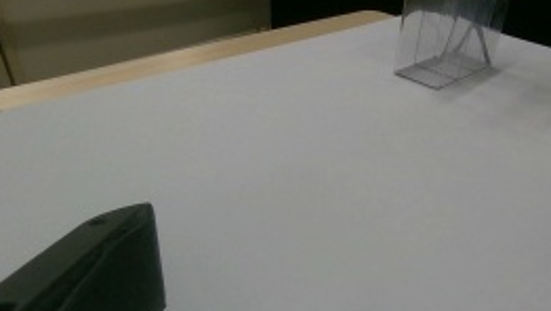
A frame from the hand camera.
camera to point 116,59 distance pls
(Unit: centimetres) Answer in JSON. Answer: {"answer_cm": 165.0}
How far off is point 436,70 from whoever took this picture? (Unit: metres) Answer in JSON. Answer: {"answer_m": 0.455}
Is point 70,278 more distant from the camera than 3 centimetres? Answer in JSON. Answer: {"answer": true}
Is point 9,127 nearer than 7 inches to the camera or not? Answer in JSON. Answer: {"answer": false}
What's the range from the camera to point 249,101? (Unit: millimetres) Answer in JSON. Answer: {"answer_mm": 423}
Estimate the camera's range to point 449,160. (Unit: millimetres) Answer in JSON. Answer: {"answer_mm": 343}
